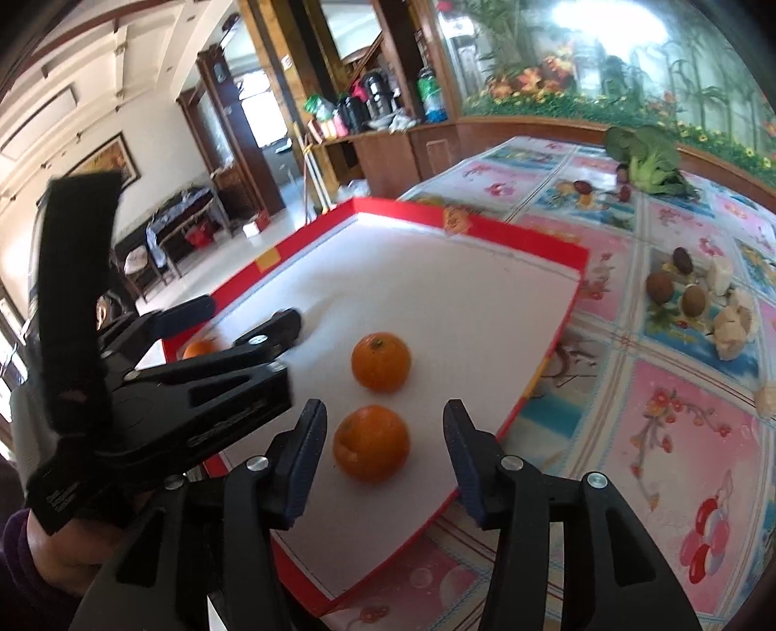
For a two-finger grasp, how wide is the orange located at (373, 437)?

32 mm

